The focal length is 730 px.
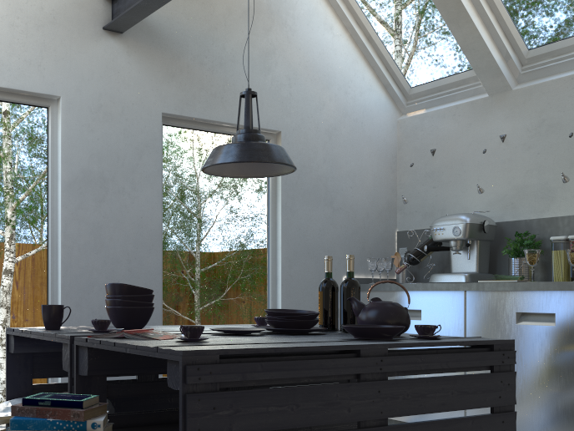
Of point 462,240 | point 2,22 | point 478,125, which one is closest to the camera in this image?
point 2,22

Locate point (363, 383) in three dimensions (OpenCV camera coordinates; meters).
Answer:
(0.24, 0.55, 2.42)

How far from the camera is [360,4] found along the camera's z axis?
5747mm

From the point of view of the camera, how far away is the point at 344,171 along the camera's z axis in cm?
572

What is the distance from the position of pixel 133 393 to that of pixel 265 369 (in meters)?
0.78

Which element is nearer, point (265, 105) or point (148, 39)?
point (148, 39)

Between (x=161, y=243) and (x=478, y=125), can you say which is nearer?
(x=161, y=243)

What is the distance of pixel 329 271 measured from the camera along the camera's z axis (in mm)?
3405

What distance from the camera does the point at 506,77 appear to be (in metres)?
5.32

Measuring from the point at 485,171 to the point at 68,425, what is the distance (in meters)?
4.05

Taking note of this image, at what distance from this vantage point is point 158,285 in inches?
181

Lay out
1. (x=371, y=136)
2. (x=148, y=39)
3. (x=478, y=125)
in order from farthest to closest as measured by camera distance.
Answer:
(x=371, y=136) → (x=478, y=125) → (x=148, y=39)

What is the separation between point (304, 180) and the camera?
545 centimetres

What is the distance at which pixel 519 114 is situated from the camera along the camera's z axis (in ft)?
17.4

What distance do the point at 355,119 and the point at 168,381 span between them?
13.3 feet

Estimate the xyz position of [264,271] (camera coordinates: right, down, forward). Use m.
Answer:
(-0.17, 0.40, 5.24)

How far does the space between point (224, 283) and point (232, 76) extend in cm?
141

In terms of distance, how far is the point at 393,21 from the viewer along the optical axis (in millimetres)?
5701

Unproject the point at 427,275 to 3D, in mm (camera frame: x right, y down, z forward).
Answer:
(1044, 460, 5747)

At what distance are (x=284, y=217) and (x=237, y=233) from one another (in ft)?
1.26

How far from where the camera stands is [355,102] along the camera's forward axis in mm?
5846

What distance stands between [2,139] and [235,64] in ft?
5.72

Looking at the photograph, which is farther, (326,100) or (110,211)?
(326,100)
